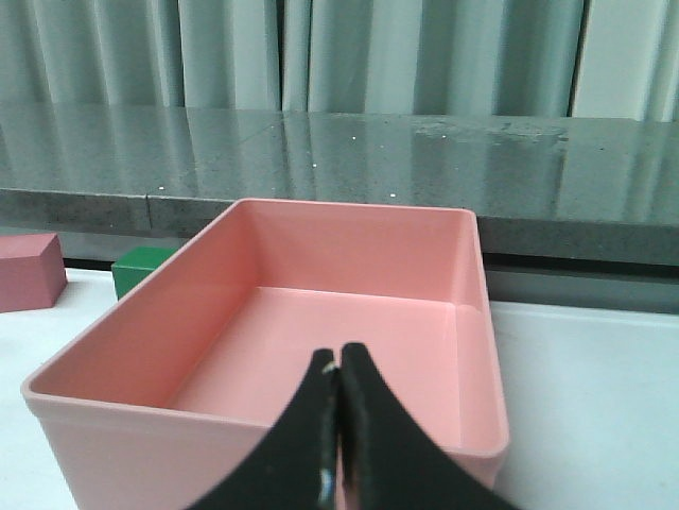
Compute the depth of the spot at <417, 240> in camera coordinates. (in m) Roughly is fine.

The depth is 0.52 meters.

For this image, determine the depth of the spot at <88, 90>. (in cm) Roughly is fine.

About 125 centimeters.

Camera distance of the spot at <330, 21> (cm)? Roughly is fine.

109 centimeters, roughly.

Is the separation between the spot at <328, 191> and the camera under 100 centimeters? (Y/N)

Y

